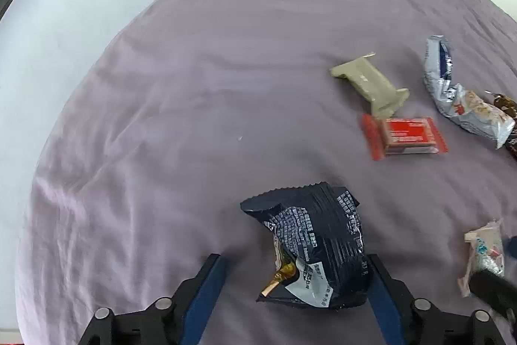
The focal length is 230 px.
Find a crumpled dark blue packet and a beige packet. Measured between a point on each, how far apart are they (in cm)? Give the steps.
Crumpled dark blue packet: pixel (316, 244), depth ~ 8.9 cm
Beige packet: pixel (369, 82), depth ~ 13.9 cm
Difference in the image plane ~ 10.8 cm
Depth difference = 13.9 - 8.9 = 5.0 cm
Straight-line distance = sqrt(difference in the image plane**2 + depth difference**2) = sqrt(10.8**2 + 5.0**2) = 11.9 cm
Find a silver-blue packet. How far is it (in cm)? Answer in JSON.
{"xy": [462, 95], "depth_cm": 13.4}
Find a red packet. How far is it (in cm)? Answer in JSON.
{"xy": [404, 134], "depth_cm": 13.2}
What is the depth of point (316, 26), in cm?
17.0
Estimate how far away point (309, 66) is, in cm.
15.2
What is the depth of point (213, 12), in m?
0.18
